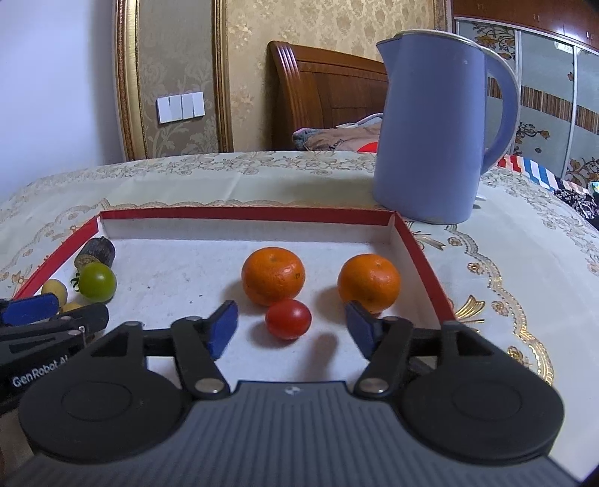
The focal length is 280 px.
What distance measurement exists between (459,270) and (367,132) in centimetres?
106.6

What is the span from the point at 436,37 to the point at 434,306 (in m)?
0.28

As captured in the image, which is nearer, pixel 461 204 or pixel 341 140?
pixel 461 204

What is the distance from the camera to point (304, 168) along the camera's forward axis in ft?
1.55

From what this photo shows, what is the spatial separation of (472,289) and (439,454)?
0.21m

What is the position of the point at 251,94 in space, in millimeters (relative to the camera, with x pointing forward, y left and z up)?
(1056, 170, 597)

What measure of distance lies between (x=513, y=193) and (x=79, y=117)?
1.22 m

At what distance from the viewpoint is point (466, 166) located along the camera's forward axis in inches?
11.00

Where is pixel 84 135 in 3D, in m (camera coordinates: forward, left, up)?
(0.716, 0.713, 0.346)

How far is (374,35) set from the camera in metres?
1.41

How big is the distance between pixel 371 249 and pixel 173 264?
18.3 centimetres

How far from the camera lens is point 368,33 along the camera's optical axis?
1.37m

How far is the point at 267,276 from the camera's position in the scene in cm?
18.2

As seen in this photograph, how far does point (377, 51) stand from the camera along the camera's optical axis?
148.2cm

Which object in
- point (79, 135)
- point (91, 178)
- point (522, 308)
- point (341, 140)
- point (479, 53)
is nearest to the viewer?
point (522, 308)

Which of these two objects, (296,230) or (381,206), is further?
(381,206)

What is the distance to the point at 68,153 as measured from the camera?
27.22 inches

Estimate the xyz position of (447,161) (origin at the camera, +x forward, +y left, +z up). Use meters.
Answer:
(0.278, -0.179, 0.086)

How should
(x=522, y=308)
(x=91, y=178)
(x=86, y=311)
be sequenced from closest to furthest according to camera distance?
(x=86, y=311), (x=522, y=308), (x=91, y=178)

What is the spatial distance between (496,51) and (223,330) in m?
3.80

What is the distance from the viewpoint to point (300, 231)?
0.26m

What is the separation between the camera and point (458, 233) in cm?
28.5
